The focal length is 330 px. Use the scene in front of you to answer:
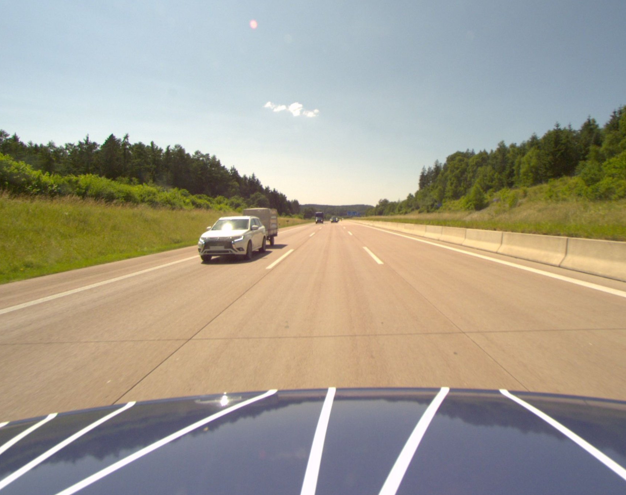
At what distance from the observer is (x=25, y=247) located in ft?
50.0

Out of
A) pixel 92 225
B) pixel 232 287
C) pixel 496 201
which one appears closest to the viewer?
pixel 232 287

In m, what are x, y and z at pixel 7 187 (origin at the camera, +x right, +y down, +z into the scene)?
(-18.94, -3.86, 21.86)

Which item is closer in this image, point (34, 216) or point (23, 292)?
point (23, 292)

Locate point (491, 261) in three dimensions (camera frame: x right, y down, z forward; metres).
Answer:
(6.01, 0.46, 10.90)

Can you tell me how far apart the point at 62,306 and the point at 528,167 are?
9117cm

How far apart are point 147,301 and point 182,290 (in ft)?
2.93

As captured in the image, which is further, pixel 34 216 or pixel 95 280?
pixel 34 216

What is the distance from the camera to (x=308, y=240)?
23396mm

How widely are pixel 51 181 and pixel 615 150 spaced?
80678 millimetres

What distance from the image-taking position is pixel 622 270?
686cm

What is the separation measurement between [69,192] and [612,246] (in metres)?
30.5

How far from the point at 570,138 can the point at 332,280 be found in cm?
8343

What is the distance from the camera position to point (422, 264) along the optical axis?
1086cm

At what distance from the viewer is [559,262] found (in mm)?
8797

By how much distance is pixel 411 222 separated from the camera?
27.9 m

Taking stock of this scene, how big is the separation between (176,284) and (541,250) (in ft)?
34.4

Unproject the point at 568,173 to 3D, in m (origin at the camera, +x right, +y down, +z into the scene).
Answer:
(55.59, -16.00, 67.97)

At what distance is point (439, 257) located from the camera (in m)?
12.4

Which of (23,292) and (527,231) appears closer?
(23,292)

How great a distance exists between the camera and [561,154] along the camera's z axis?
6682 centimetres

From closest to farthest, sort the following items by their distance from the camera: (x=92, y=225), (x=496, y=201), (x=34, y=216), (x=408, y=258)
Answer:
(x=408, y=258) → (x=34, y=216) → (x=92, y=225) → (x=496, y=201)

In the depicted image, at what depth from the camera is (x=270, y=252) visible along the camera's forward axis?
53.4 feet
